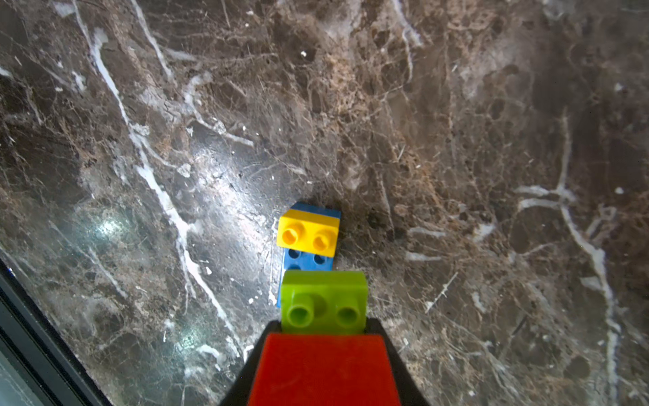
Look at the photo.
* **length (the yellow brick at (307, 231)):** 32 mm.
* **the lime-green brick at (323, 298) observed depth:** 82 mm.
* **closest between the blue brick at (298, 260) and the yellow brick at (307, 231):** The yellow brick.
